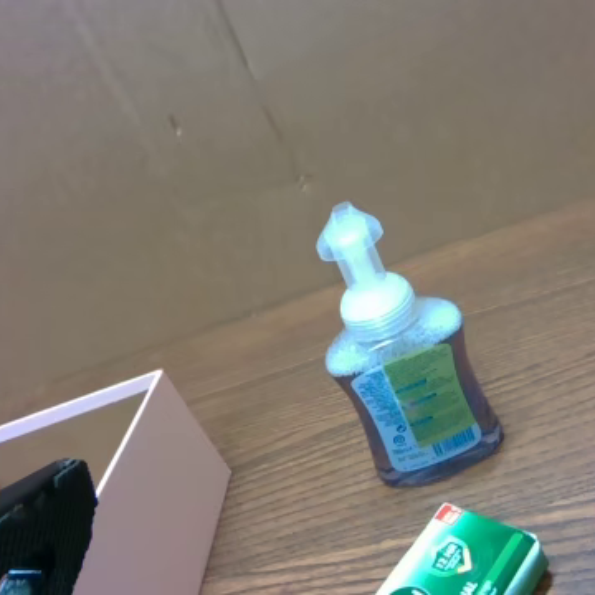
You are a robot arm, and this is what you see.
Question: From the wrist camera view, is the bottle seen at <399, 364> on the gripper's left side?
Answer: no

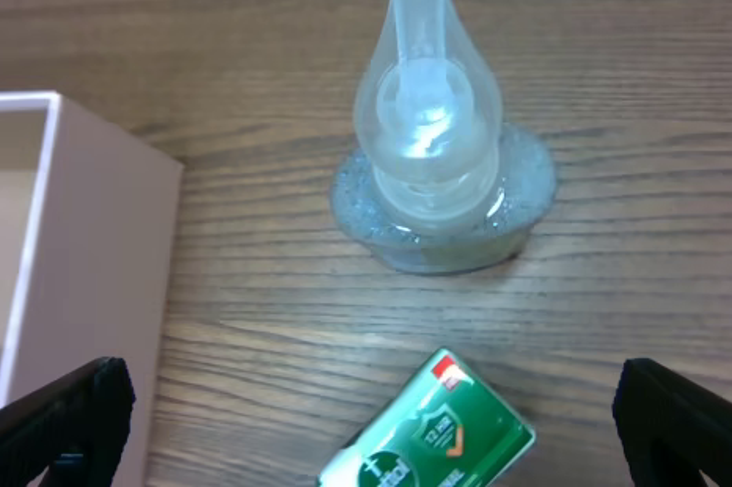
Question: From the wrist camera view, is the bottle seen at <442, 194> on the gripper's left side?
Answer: no

